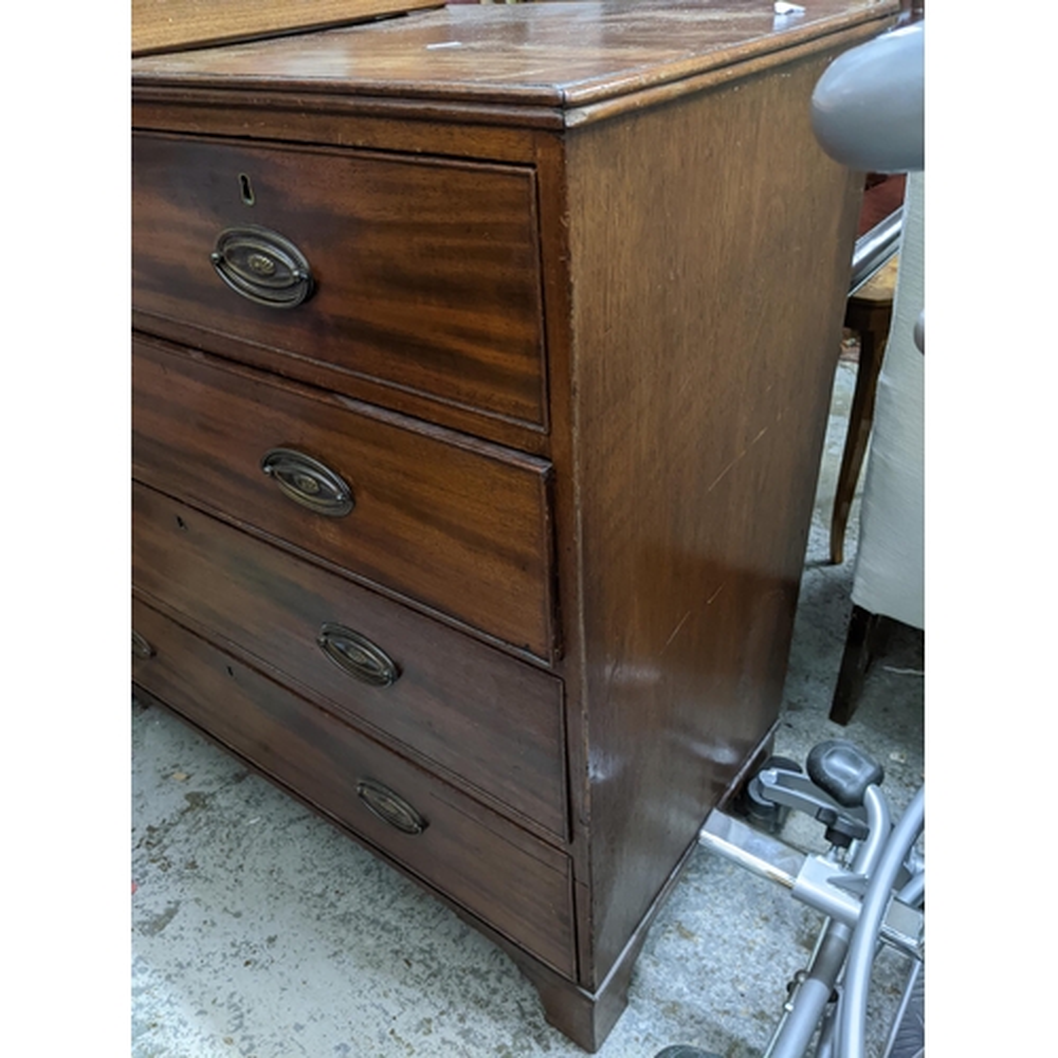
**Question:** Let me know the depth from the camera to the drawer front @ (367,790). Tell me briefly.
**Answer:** 1.55 m, roughly.

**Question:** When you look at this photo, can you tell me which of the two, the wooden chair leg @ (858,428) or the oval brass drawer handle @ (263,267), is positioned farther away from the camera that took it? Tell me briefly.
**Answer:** It's the wooden chair leg.

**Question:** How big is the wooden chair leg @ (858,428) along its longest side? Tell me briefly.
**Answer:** Around 0.37 m, longest side.

